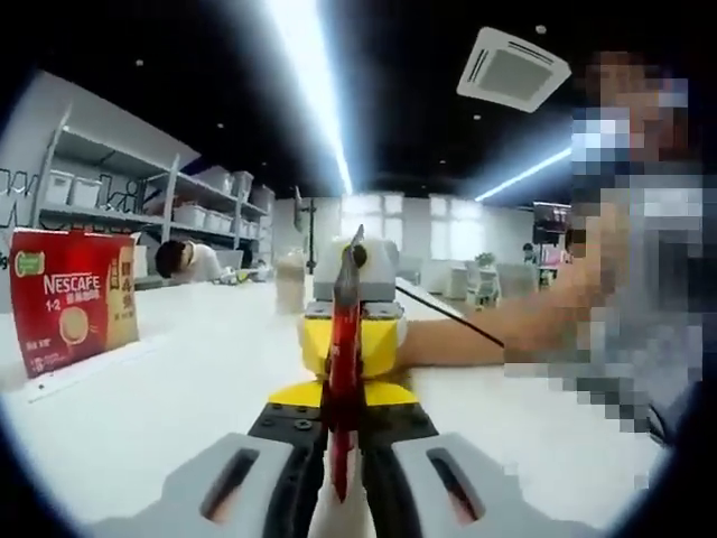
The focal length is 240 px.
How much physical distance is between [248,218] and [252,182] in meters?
0.747

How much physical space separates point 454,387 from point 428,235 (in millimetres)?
5132

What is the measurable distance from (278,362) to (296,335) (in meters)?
0.116

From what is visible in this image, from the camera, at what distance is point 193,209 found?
223.9 cm

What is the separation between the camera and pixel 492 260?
4.134 metres

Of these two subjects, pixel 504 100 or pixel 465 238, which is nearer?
pixel 504 100

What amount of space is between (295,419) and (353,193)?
17.668 feet

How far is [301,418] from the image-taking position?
70mm

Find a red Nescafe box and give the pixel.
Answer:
[70, 300]

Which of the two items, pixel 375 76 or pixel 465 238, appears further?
pixel 465 238

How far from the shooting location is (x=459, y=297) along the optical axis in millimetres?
4538

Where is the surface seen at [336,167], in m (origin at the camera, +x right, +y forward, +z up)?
(-0.253, 4.082, 1.902)

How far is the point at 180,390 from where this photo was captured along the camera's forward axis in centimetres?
17.1

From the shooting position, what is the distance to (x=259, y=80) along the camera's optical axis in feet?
5.325

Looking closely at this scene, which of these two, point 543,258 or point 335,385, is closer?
point 335,385

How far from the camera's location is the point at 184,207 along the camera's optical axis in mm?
2237

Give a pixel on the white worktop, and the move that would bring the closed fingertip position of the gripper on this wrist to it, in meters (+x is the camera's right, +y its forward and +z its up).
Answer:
(168,392), offset (-0.179, 0.035, -0.072)

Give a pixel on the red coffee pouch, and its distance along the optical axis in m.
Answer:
[341, 359], 0.088 m

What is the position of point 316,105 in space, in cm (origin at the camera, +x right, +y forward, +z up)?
(-38.9, 222.3, 189.2)

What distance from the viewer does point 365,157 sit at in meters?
3.614
